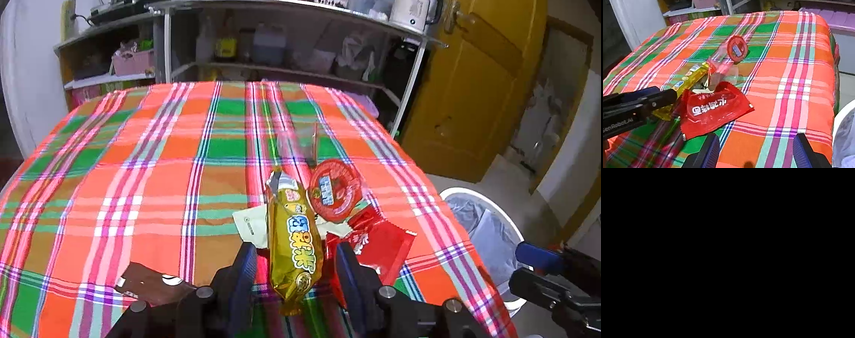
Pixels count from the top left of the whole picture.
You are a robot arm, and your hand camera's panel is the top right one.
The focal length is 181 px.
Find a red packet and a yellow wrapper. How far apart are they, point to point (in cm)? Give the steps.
Red packet: pixel (712, 112), depth ≈ 23.4 cm
Yellow wrapper: pixel (691, 78), depth ≈ 25.2 cm
Difference in the image plane ≈ 5.9 cm
Depth difference = 25.2 - 23.4 = 1.8 cm
Straight-line distance = √(difference in the image plane² + depth difference²) = √(5.9² + 1.8²) = 6.2 cm
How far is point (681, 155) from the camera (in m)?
0.191
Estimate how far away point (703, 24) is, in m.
0.507
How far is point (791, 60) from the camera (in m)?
0.291
